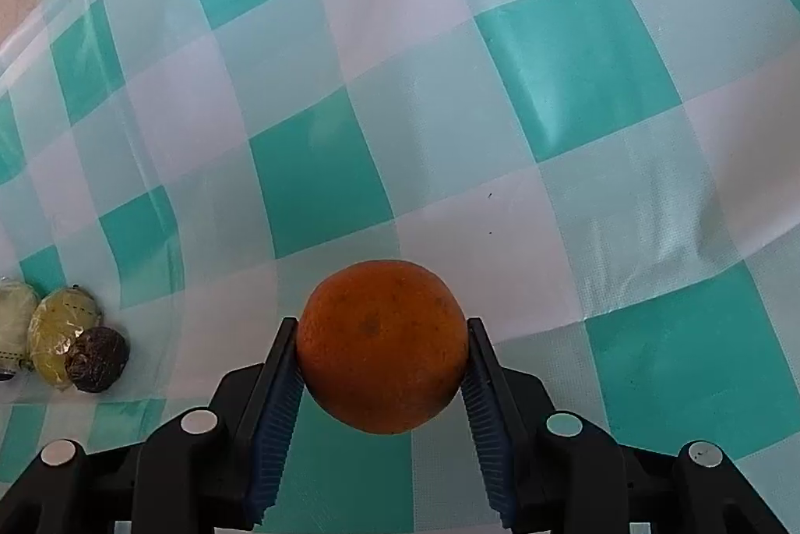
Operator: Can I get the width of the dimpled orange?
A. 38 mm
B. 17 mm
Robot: A
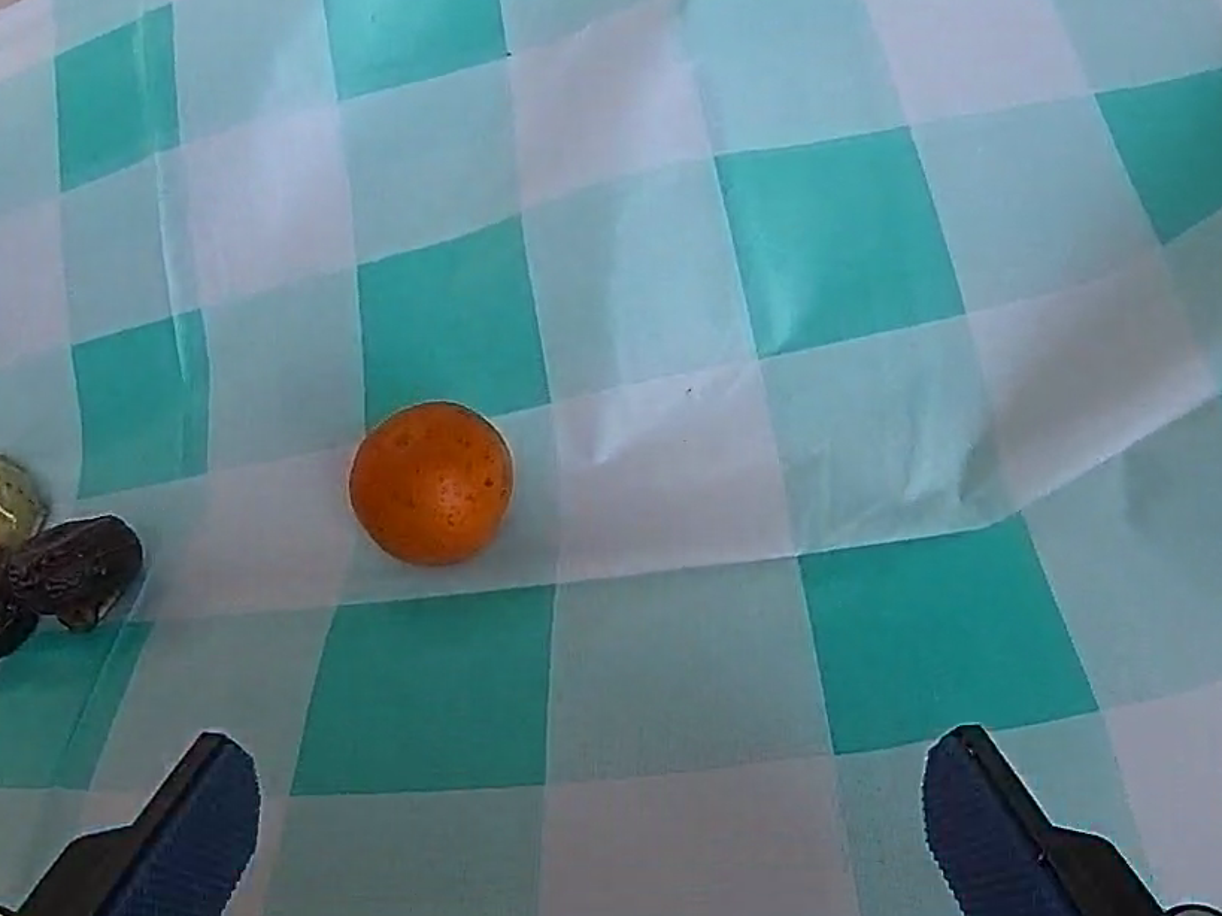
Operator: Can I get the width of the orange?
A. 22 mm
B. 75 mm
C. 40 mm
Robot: C
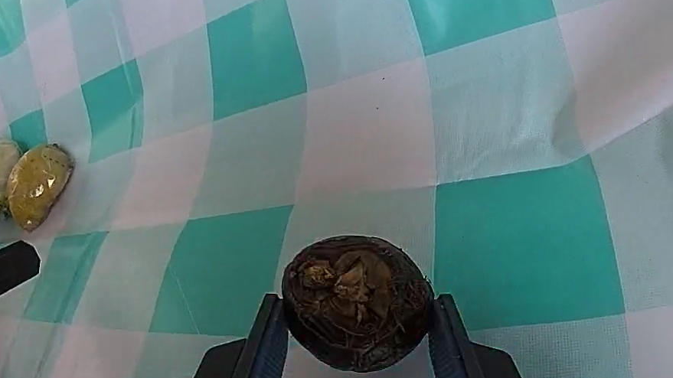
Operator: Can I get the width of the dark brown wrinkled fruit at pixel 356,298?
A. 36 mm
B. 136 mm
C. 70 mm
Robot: A
